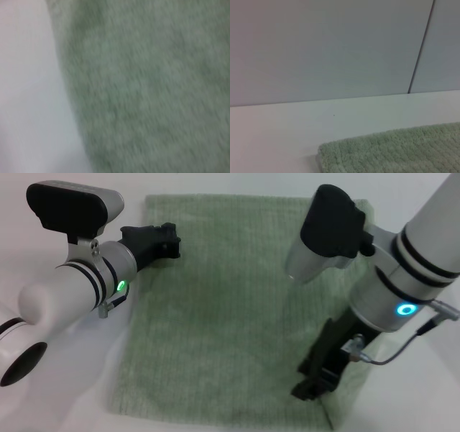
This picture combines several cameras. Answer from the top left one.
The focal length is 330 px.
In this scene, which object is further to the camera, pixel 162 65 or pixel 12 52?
pixel 12 52

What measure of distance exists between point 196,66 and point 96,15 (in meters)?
0.08

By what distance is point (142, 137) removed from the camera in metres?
0.22

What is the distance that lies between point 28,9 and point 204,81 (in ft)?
0.52

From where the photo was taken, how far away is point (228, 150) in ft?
0.67

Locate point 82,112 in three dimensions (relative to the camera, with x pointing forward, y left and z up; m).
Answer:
(0.234, 0.023, -0.018)

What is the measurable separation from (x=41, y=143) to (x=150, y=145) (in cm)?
8.0

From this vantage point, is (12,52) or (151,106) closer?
(151,106)

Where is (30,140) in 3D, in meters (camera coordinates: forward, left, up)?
(0.243, 0.061, -0.039)

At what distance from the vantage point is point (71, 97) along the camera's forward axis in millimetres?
241

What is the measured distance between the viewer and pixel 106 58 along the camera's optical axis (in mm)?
241

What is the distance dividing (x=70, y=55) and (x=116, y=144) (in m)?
0.08

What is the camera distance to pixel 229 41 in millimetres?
227

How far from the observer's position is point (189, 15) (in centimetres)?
24.0

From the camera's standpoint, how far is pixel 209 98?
21.6cm

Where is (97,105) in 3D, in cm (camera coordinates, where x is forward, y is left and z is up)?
(23.2, 1.2, -1.3)

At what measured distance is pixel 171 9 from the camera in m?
0.24

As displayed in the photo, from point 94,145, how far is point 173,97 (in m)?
0.06

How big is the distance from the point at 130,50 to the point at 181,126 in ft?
0.21

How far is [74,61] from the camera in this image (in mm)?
247

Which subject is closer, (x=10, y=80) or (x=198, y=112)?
(x=198, y=112)
